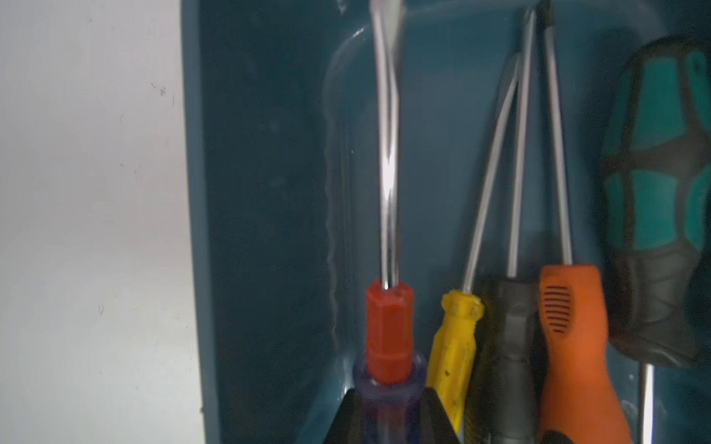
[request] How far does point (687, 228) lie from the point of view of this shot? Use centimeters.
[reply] 8.2 centimeters
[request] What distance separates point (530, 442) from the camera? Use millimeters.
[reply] 98 millimeters
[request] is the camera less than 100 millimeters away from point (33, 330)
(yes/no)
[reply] No
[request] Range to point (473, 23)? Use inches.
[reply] 4.7 inches
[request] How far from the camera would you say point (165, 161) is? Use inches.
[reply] 6.7 inches
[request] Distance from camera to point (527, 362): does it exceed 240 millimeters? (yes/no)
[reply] No
